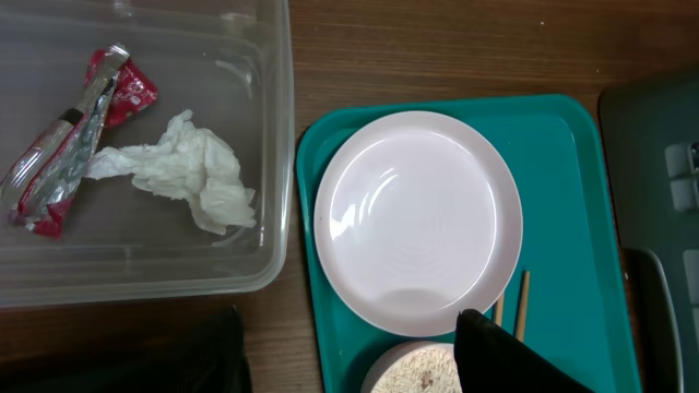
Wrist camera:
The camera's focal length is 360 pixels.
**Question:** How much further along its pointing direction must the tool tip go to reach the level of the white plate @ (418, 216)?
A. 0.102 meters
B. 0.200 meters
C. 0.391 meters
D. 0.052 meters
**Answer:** B

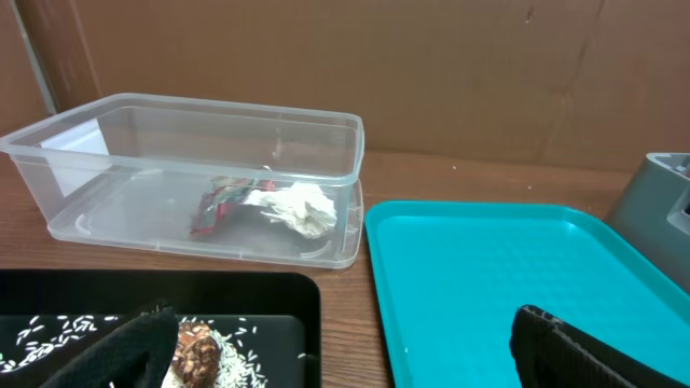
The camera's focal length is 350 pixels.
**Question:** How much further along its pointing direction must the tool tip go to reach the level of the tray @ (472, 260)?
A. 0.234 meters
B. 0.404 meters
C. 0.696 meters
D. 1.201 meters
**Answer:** A

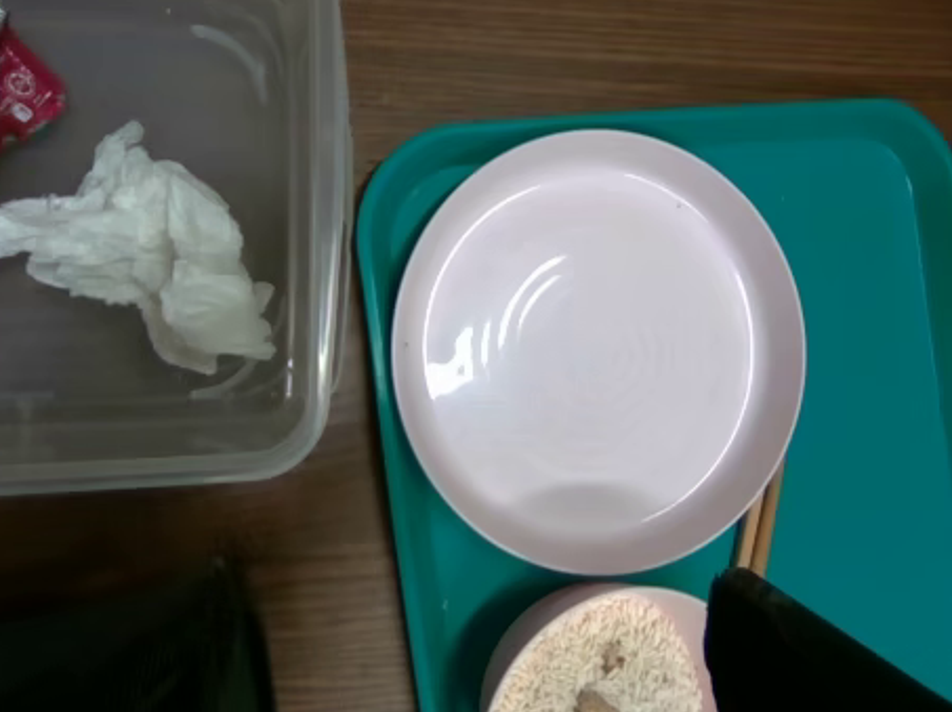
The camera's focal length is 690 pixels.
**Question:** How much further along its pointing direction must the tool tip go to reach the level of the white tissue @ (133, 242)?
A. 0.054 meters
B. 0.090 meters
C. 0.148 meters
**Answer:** C

